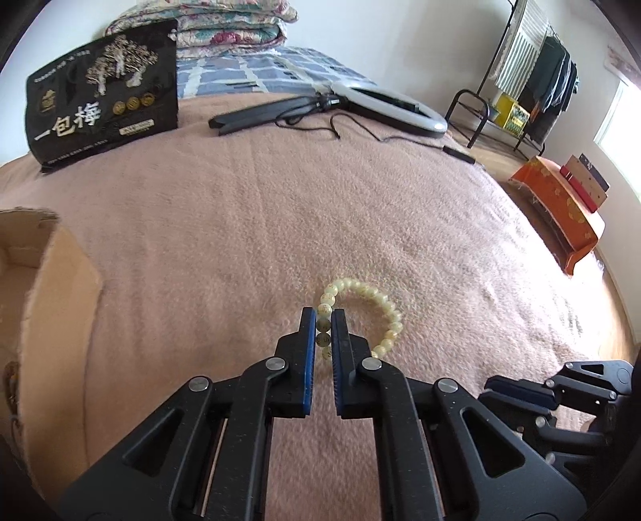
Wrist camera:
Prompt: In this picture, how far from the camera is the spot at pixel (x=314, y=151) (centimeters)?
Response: Seen from the camera, the spot at pixel (x=314, y=151) lies at a depth of 25.7 cm.

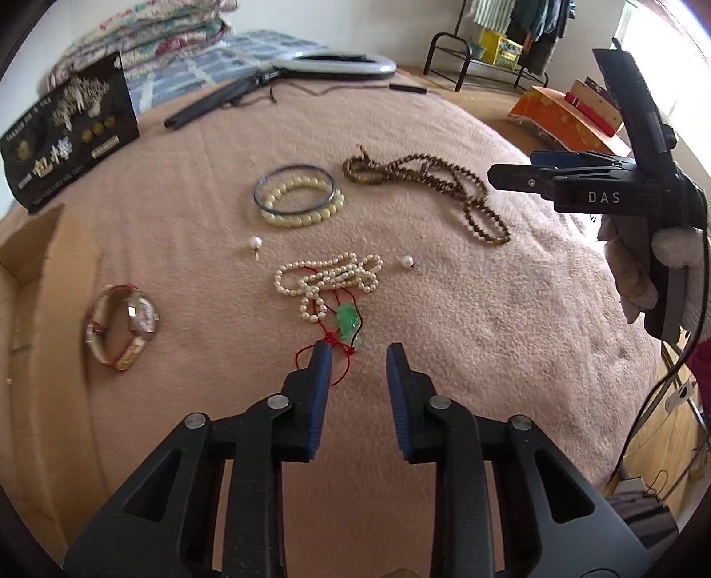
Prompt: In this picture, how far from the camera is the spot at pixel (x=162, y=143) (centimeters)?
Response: Seen from the camera, the spot at pixel (x=162, y=143) lies at a depth of 24.8 cm.

